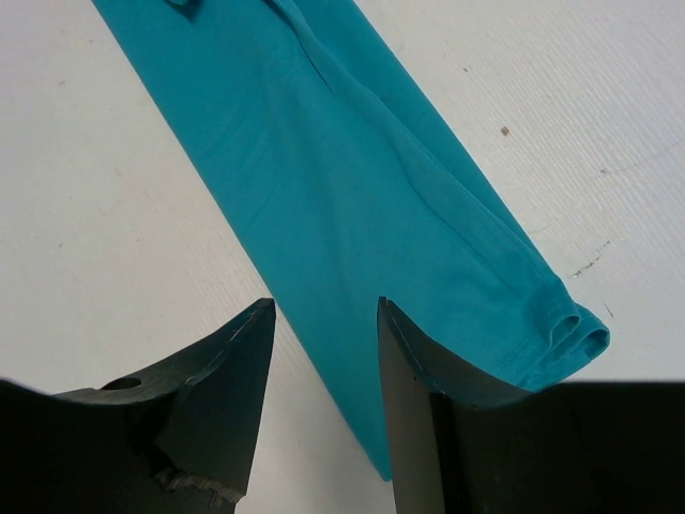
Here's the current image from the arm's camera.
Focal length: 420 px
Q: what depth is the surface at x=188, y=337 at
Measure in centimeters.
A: 32.5cm
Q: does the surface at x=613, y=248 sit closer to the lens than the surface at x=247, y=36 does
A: Yes
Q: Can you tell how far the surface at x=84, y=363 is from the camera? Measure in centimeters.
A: 33.7cm
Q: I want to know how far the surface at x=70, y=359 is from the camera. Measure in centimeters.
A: 33.9cm
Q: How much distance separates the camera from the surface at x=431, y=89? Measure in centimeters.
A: 31.5cm
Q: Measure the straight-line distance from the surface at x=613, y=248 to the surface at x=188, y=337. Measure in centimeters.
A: 31.6cm
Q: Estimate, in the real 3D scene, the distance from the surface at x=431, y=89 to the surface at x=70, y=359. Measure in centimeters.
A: 35.9cm
